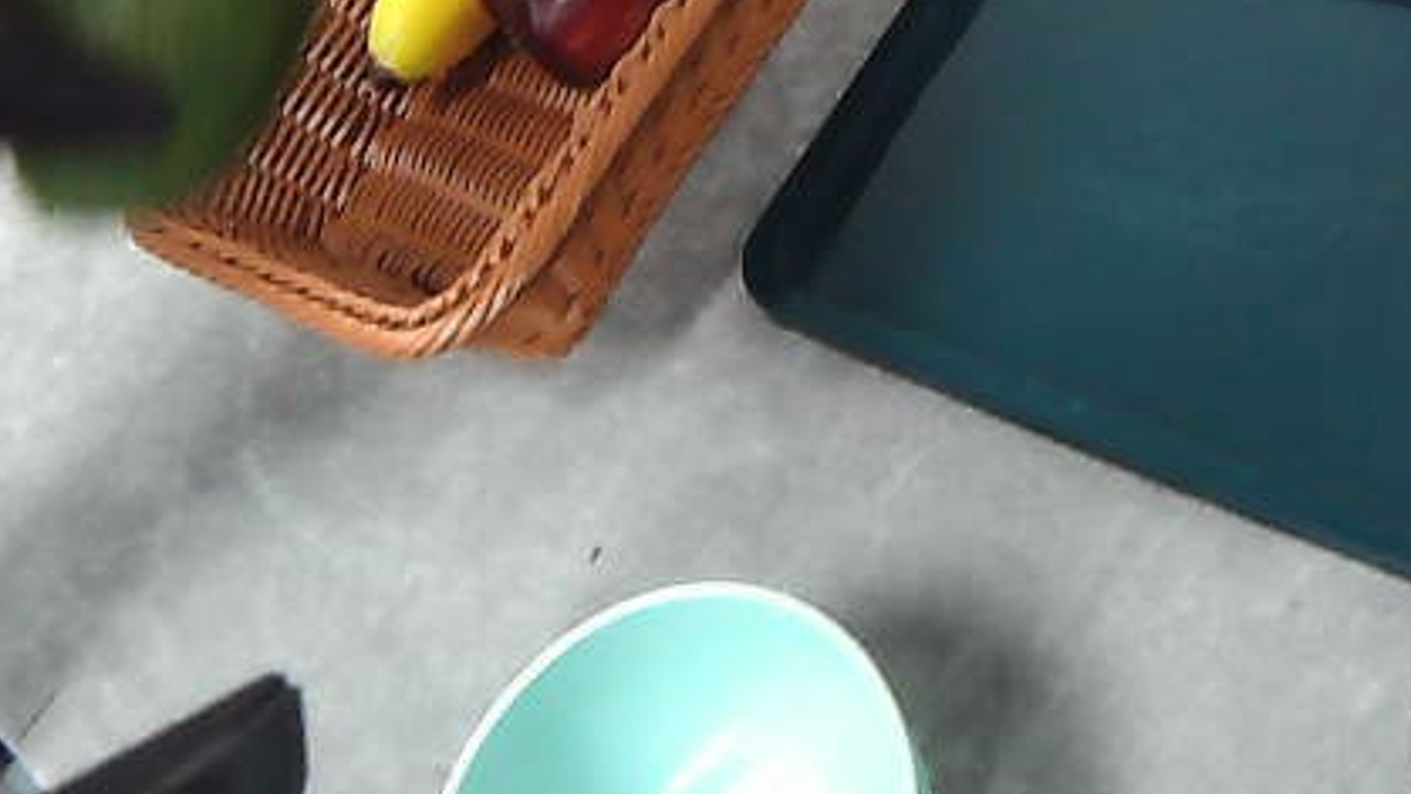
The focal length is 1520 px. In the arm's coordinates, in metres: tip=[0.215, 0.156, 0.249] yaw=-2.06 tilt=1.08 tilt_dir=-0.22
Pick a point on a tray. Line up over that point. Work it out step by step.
Tray: at (1345, 258)
Where the gripper would land: below the picture
Error right in the picture ≈ 0.032 m
Error up in the picture ≈ 0.199 m
Picture right, in the arm's axes = (cos(yaw), sin(yaw)) = (cos(-2.06), sin(-2.06)) = (-0.470, -0.883)
Picture up, in the arm's axes = (-sin(yaw), cos(yaw)) = (0.883, -0.470)
Move = error right × picture right + error up × picture up = 0.032 × (-0.470, -0.883) + 0.199 × (0.883, -0.470) = (0.161, -0.122) m
Goal = tip + move = (0.215, 0.156) + (0.161, -0.122) = (0.376, 0.034) m
Distance to move = √(0.161² + (-0.122)²) = 0.202 m
Lined up before moving (within 0.02 m)? 0.202 ≥ 0.02, so no
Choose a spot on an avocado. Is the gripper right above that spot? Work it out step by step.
Avocado: at (170, 15)
Where the gripper would land: below the picture
Error right in the picture ≈ -0.147 m
Error up in the picture ≈ 0.167 m
Picture right, in the arm's axes = (cos(yaw), sin(yaw)) = (cos(-2.06), sin(-2.06)) = (-0.470, -0.883)
Picture up, in the arm's axes = (-sin(yaw), cos(yaw)) = (0.883, -0.470)
Move = error right × picture right + error up × picture up = -0.147 × (-0.470, -0.883) + 0.167 × (0.883, -0.470) = (0.217, 0.051) m
Goal = tip + move = (0.215, 0.156) + (0.217, 0.051) = (0.432, 0.207) m
Distance to move = √(0.217² + 0.051²) = 0.223 m
Lined up (within 0.02 m)? 0.223 ≥ 0.02, so no
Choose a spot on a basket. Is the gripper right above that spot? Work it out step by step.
Basket: at (643, 130)
Where the gripper would land: below the picture
Error right in the picture ≈ -0.153 m
Error up in the picture ≈ 0.280 m
Picture right, in the arm's axes = (cos(yaw), sin(yaw)) = (cos(-2.06), sin(-2.06)) = (-0.470, -0.883)
Picture up, in the arm's axes = (-sin(yaw), cos(yaw)) = (0.883, -0.470)
Move = error right × picture right + error up × picture up = -0.153 × (-0.470, -0.883) + 0.280 × (0.883, -0.470) = (0.319, 0.003) m
Goal = tip + move = (0.215, 0.156) + (0.319, 0.003) = (0.534, 0.159) m
Distance to move = √(0.319² + 0.003²) = 0.319 m
Lined up (within 0.02 m)? 0.319 ≥ 0.02, so no
